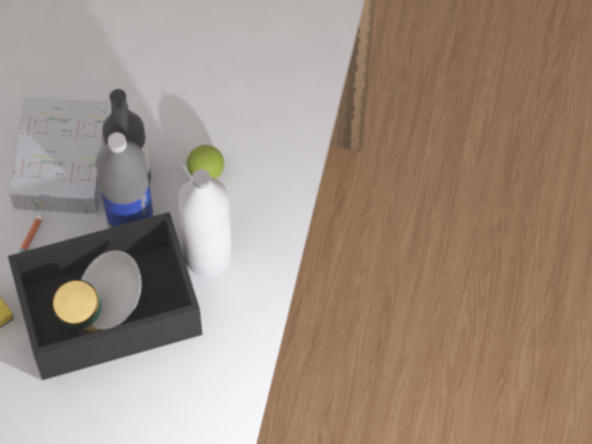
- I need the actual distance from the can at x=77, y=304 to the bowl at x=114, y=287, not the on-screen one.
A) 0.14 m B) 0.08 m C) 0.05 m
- B
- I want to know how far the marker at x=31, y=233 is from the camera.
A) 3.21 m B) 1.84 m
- A
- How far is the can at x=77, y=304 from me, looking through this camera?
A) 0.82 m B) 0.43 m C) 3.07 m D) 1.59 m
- C
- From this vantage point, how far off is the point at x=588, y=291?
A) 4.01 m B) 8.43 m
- A
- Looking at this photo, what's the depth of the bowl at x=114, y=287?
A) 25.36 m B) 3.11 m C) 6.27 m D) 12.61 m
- B
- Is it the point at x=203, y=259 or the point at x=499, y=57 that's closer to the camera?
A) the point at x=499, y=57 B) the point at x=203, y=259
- B
